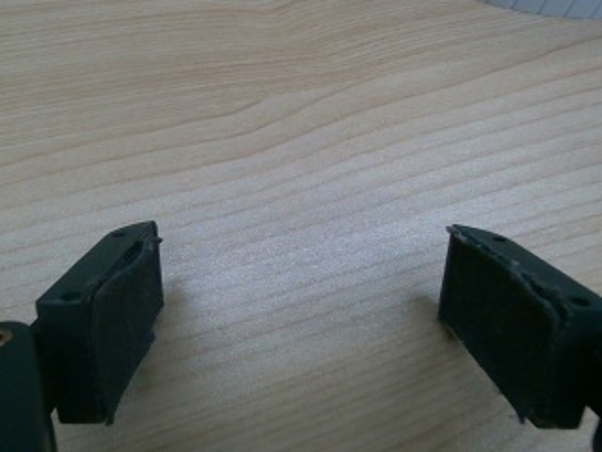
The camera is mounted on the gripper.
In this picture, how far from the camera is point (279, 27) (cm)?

About 16.3 cm.

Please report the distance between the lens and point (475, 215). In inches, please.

About 5.1 in.

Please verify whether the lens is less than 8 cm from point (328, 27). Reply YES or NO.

NO

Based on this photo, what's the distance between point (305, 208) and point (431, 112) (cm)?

It comes to 6.2 cm.

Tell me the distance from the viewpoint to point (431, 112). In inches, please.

5.9 in from the camera.

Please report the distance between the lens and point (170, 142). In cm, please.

Its depth is about 13.1 cm.

